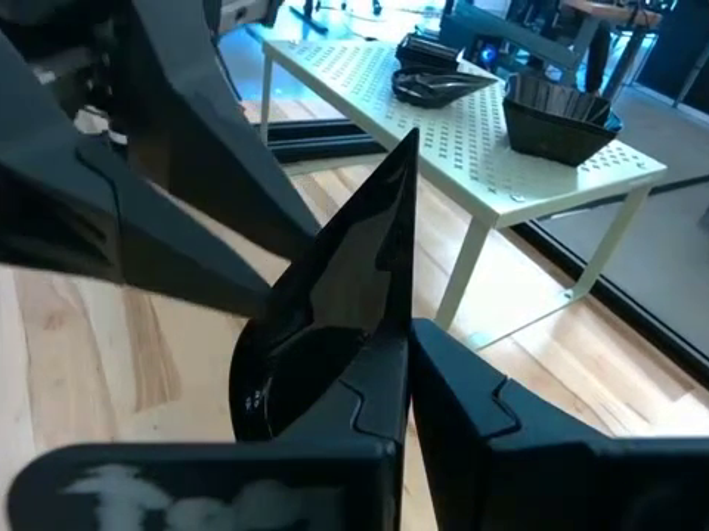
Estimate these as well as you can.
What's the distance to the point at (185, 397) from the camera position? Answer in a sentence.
The distance between the lens and the point at (185, 397) is 324mm.

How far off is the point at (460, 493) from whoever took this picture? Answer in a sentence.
The distance between the camera and the point at (460, 493) comes out to 69mm.

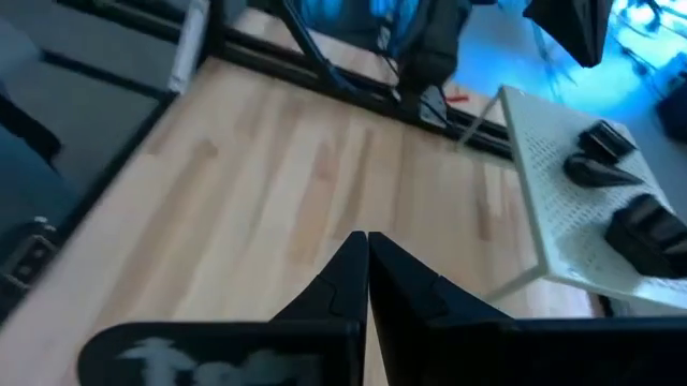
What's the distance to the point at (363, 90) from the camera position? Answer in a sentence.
The distance between the lens and the point at (363, 90) is 653mm.

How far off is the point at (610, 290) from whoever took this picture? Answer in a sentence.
The distance between the camera and the point at (610, 290) comes out to 356mm.

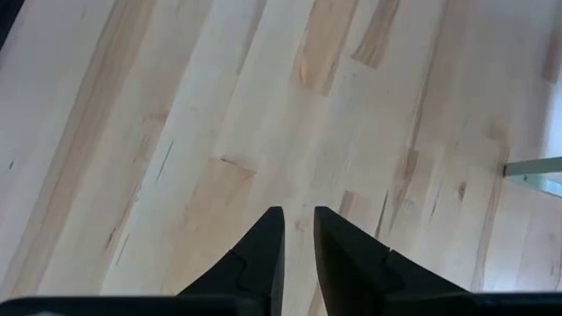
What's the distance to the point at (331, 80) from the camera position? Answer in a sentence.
The distance between the lens and the point at (331, 80) is 342mm.

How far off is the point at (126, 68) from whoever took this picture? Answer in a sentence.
The distance between the camera and the point at (126, 68) comes out to 295mm.

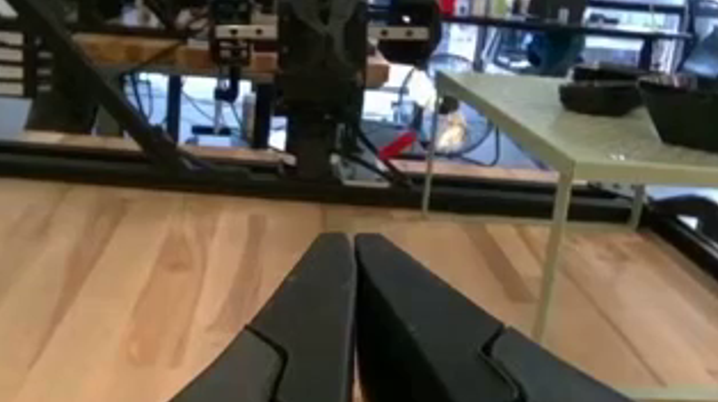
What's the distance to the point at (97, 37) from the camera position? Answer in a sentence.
The distance between the lens and the point at (97, 37) is 1764mm.

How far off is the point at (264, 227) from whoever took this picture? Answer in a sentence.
The distance between the camera and the point at (264, 227) comes out to 692mm.

